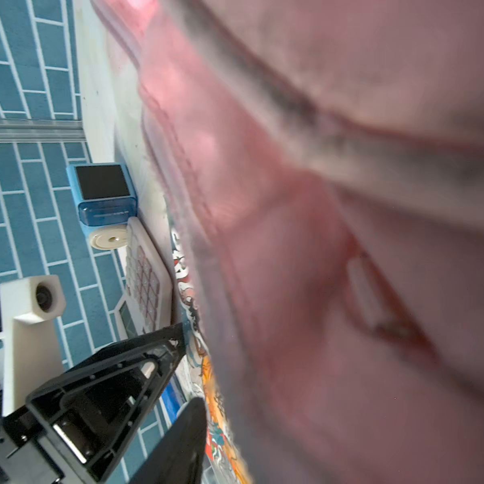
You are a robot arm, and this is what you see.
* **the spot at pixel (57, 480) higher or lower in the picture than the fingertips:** lower
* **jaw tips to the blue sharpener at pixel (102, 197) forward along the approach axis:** 0.223 m
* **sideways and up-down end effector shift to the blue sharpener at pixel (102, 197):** left by 0.188 m; up by 0.005 m
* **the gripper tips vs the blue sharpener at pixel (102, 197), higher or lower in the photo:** lower
